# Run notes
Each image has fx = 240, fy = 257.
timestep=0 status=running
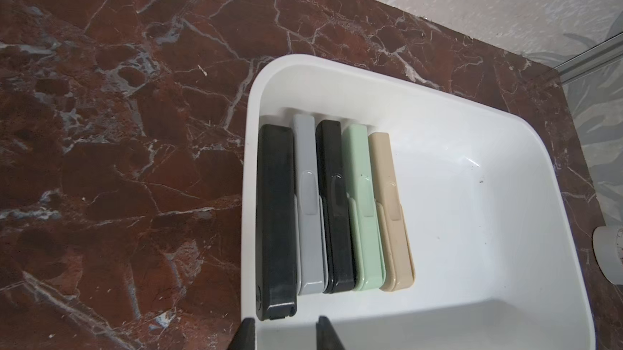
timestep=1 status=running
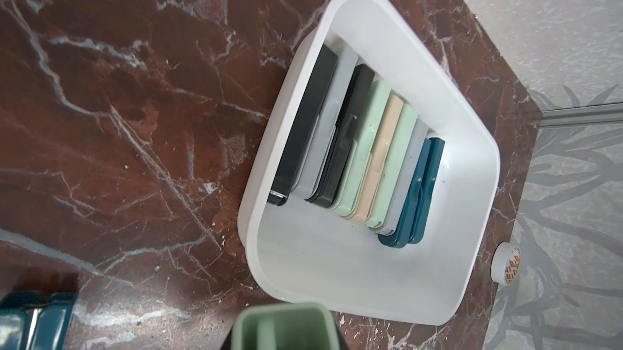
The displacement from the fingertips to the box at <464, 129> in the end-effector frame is 23.8 cm right, 1.5 cm up and 26.0 cm forward.
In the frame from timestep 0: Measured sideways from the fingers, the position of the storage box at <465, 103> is 17.6 cm right.
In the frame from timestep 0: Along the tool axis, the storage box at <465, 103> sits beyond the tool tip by 18.5 cm.
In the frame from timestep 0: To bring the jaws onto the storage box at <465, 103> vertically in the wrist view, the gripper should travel 5.6 cm up.
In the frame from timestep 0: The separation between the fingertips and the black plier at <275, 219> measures 9.4 cm.
